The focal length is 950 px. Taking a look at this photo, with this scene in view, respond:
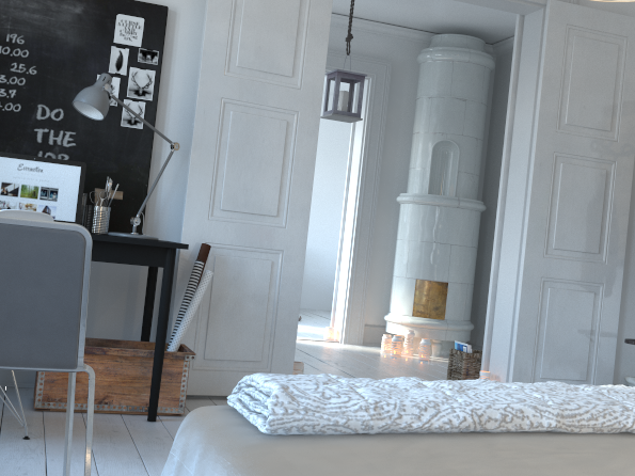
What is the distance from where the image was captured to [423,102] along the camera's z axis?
8.05 m

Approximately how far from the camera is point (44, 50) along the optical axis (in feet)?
14.9

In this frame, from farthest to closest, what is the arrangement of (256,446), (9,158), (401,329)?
(401,329) → (9,158) → (256,446)

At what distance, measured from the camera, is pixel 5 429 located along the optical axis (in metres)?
3.65

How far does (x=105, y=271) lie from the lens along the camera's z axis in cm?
471

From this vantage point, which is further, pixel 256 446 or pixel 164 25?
pixel 164 25

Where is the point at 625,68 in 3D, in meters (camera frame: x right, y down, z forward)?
(1.81, -0.99, 5.44)

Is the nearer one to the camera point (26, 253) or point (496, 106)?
point (26, 253)

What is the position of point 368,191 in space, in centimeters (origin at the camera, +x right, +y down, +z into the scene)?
(45, -41, 824)

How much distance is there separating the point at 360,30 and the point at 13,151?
4356 mm

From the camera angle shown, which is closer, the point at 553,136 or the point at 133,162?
the point at 133,162

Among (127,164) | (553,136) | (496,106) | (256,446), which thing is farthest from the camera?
(496,106)

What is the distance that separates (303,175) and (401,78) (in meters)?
3.74

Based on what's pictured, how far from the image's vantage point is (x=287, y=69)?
484cm

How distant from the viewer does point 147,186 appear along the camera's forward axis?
15.4 ft

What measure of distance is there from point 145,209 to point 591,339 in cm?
263

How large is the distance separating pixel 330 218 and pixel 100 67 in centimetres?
786

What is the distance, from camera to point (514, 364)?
527 cm

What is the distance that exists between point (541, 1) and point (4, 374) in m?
3.48

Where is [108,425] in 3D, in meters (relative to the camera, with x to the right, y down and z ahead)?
(-0.84, 0.76, 3.90)

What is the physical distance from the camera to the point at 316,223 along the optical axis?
40.4ft

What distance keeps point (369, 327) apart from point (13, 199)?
4561mm

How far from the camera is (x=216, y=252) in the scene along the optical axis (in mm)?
4715
